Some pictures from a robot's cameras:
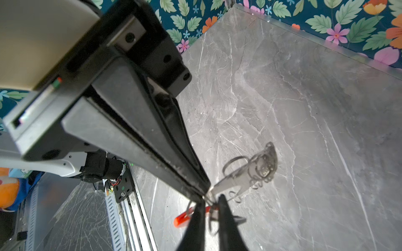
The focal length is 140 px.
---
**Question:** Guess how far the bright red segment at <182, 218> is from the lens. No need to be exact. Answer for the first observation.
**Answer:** Its depth is about 15 centimetres.

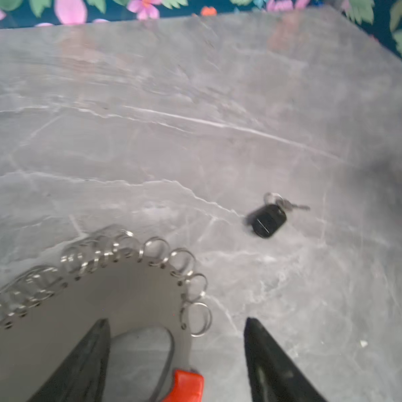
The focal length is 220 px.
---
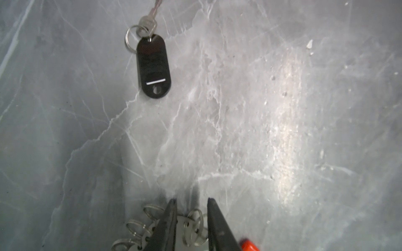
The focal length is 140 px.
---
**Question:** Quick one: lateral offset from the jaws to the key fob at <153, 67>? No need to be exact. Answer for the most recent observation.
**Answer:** Around 3 centimetres to the left.

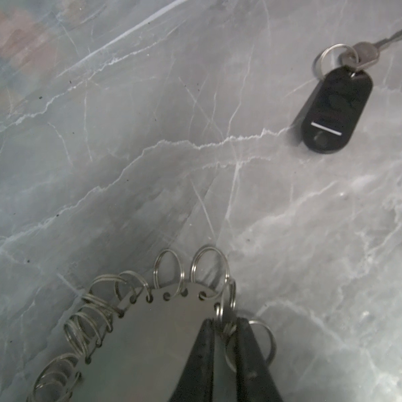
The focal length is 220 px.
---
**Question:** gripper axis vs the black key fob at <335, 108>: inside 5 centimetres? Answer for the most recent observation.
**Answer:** no

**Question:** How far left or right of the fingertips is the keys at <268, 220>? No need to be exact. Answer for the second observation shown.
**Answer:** Roughly 9 centimetres to the right for the keys at <268, 220>.

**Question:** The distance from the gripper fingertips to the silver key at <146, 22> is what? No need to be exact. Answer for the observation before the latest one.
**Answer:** Around 13 centimetres to the silver key at <146, 22>.

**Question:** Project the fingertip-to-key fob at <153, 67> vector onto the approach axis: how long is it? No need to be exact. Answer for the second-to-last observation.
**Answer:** About 5 centimetres.

